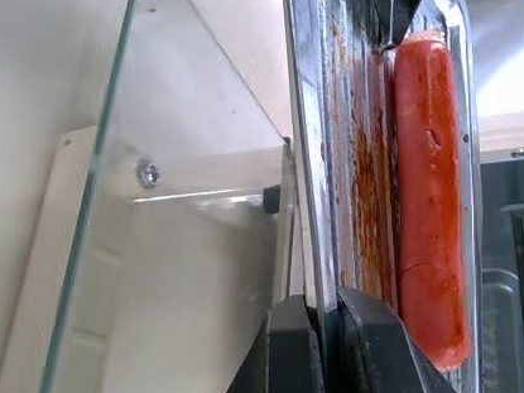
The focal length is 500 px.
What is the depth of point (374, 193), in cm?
12.6
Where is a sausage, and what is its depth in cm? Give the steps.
Location: (432, 188)
Edges: (401, 202), (460, 199)
Size in pixels = sqrt((460 - 401)**2 + (202 - 199)**2) = 59 px
Actual size ~ 1.5 cm
Depth = focal length * actual size / size in pixels = 500 * 1.5 / 59 = 12.7 cm
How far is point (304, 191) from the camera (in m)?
0.081
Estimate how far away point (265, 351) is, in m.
0.069
